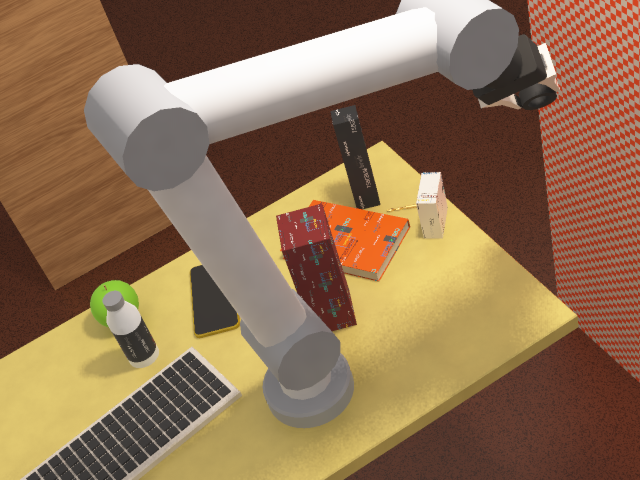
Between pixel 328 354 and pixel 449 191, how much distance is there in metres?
1.503

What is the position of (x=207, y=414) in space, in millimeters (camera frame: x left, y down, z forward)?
(164, 254, 1543)

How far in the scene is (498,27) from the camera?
1.185m

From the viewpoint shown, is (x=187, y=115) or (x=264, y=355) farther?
(x=264, y=355)

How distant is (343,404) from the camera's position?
1500 mm

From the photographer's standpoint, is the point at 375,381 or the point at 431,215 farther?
the point at 431,215

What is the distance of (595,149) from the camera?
1.964 metres

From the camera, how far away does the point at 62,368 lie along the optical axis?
5.544 ft

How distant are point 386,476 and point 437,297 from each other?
2.667ft

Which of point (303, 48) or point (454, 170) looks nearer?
point (303, 48)

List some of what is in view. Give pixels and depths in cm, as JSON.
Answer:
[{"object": "box", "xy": [432, 205], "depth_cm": 164.7}, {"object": "phone", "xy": [210, 306], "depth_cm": 169.9}]

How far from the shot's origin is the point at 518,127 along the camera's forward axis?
2.984 m

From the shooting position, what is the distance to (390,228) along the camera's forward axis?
1711 mm

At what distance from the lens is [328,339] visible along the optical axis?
1417 millimetres

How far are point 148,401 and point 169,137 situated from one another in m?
0.601

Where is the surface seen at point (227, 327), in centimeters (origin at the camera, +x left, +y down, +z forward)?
(14.5, 13.7, 166.0)

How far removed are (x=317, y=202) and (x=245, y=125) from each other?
650mm

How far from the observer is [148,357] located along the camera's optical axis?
164.2 cm
